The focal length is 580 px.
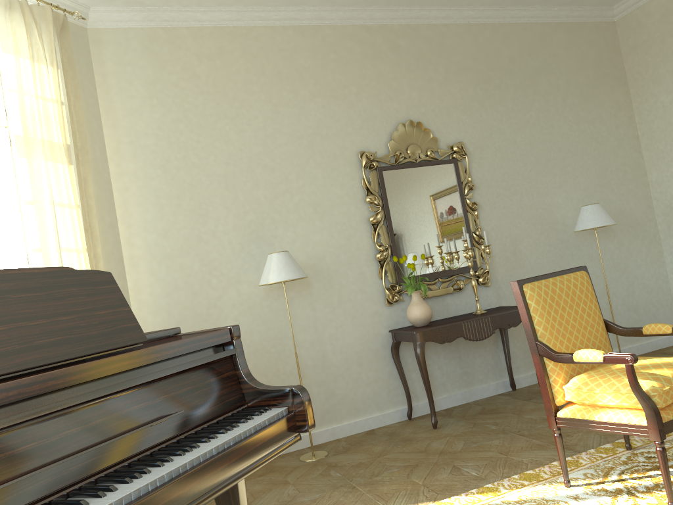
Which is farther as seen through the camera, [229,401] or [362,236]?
[362,236]

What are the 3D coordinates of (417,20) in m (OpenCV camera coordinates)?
(0.75, -2.16, 5.42)

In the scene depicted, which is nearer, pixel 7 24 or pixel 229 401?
pixel 229 401

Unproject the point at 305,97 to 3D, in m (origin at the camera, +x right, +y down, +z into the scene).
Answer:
(-0.27, -1.32, 4.98)

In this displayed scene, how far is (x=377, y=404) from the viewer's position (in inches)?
193

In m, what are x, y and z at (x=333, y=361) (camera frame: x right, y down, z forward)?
(-0.02, 0.90, 4.81)

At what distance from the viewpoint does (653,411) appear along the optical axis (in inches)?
100

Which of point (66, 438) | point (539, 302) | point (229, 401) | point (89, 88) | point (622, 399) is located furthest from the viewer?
point (89, 88)

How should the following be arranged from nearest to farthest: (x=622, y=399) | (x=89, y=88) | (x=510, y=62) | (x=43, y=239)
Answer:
(x=622, y=399) → (x=43, y=239) → (x=89, y=88) → (x=510, y=62)

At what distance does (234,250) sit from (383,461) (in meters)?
1.96

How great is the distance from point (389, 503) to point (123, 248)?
2.62 meters

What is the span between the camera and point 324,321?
15.8ft

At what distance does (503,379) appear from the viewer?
533cm

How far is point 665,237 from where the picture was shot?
240 inches

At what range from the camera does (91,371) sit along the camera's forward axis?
1.56m

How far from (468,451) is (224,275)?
2220 mm

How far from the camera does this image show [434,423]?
449cm

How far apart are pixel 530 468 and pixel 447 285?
2093 millimetres

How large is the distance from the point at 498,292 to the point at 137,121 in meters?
3.46

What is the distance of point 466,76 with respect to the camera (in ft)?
18.3

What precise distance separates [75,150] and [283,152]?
1.61 m

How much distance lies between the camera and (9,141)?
402 centimetres

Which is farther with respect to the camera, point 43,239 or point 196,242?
point 196,242
